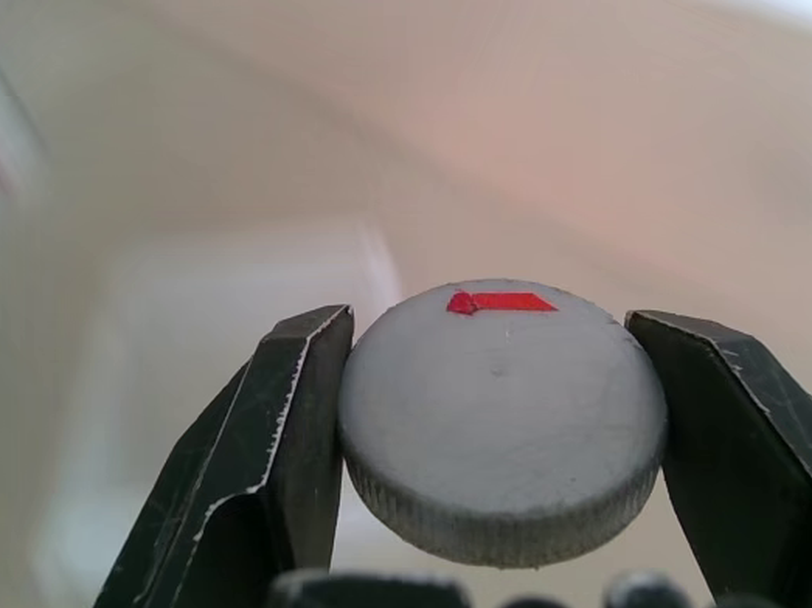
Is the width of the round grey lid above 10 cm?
no
